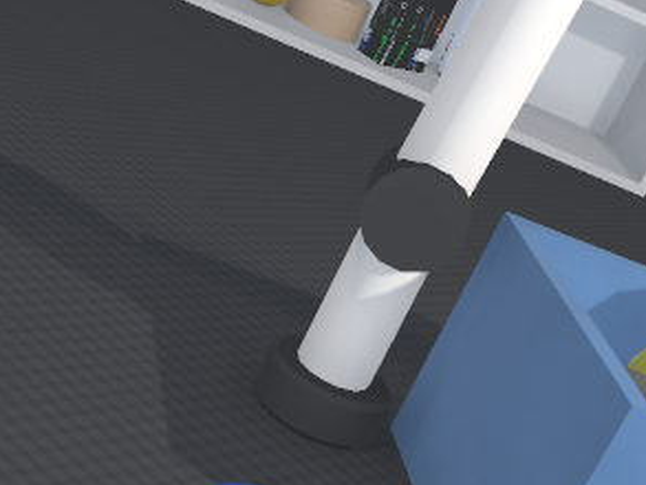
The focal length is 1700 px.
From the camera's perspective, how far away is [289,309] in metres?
1.267

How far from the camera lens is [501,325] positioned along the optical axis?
1.044 meters

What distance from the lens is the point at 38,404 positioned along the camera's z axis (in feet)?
3.146

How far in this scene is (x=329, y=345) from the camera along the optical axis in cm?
107.5

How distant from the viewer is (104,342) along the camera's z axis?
1072mm

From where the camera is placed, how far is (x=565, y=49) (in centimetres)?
228.2
